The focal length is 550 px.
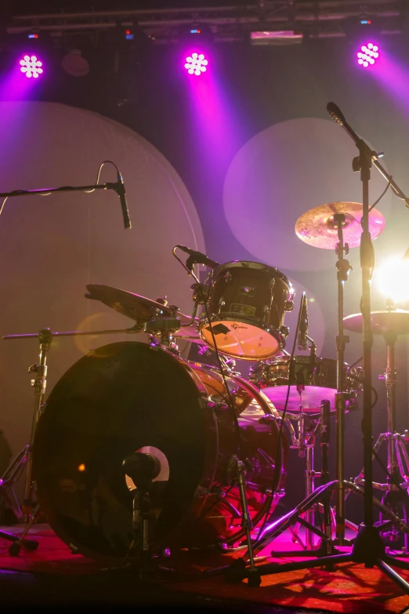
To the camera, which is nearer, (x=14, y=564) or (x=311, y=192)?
(x=14, y=564)

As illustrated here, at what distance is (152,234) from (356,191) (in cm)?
212

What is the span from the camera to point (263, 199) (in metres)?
5.62

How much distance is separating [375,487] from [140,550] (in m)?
1.72

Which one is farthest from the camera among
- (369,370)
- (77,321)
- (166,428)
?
(77,321)

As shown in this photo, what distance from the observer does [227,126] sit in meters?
5.82

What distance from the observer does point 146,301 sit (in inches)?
109

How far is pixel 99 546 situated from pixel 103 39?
16.8 ft

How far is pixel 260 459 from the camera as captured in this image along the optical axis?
9.79 ft

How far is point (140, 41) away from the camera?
566 centimetres

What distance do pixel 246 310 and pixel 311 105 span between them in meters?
3.58

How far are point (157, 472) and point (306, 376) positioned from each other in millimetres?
1373

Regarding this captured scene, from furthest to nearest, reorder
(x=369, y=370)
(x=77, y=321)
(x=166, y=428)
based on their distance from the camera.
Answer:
(x=77, y=321) > (x=166, y=428) > (x=369, y=370)

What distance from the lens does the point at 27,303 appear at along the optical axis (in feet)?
17.9

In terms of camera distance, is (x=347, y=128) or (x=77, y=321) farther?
(x=77, y=321)

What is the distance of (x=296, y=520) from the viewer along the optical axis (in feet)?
9.46

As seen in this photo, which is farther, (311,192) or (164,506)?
(311,192)

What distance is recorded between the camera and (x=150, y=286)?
5.48m

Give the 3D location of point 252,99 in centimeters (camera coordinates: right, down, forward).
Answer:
(51, -222, 584)

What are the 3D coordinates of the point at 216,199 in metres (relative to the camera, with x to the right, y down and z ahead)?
(0.13, -1.11, 5.66)

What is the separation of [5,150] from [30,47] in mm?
1140

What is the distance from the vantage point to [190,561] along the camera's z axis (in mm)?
2693

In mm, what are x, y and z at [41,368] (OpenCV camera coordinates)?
(-1025, 385, 3449)
